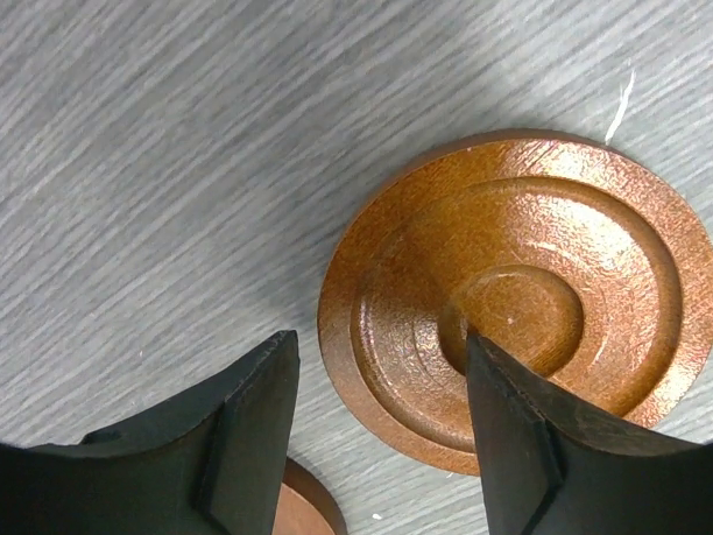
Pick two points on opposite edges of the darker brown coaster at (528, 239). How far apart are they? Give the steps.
Real size ~ 10.7 cm
Opposite edges: (321, 346), (708, 242)
Apparent size = sqrt((708 - 321)**2 + (346 - 242)**2) = 401 px
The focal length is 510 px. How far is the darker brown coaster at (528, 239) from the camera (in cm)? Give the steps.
Depth = focal length * real size / apparent size = 510 * 10.7 / 401 = 13.6 cm
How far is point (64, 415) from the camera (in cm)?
18.3
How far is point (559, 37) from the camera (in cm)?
11.6
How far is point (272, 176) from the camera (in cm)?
13.6
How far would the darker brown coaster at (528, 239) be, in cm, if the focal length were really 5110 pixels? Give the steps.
Depth = focal length * real size / apparent size = 5110 * 10.7 / 401 = 136.4 cm
